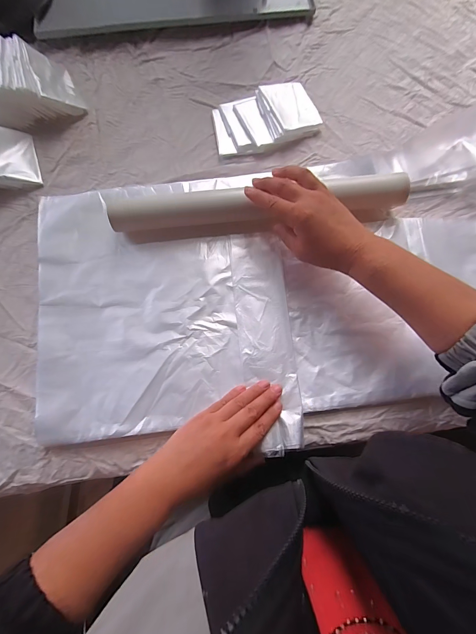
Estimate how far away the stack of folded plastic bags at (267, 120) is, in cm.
44.5
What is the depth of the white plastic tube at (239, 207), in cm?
38.5
